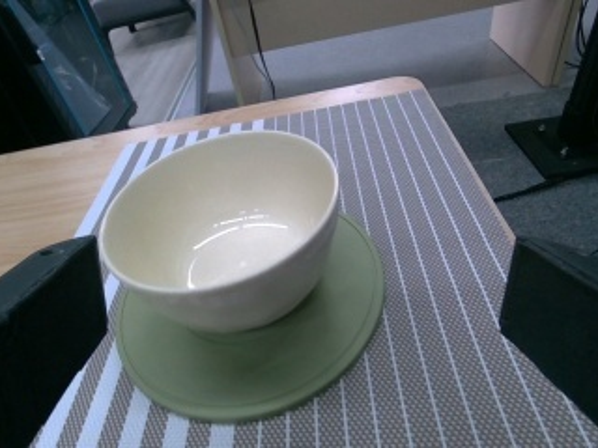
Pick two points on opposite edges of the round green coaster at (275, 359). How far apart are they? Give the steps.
Physical size ≈ 14.0 cm
Edges: (132, 378), (382, 289)
Apparent size = √((382 − 132)² + (378 − 289)²) = 265 px
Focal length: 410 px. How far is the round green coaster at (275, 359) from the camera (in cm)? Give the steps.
Depth = focal length × physical size / apparent size = 410 × 14.0 / 265 = 21.7 cm
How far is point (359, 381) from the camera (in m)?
0.189
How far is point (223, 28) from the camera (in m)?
1.446
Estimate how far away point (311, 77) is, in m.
2.021
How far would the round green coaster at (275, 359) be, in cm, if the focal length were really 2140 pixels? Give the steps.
Depth = focal length × physical size / apparent size = 2140 × 14.0 / 265 = 113.1 cm
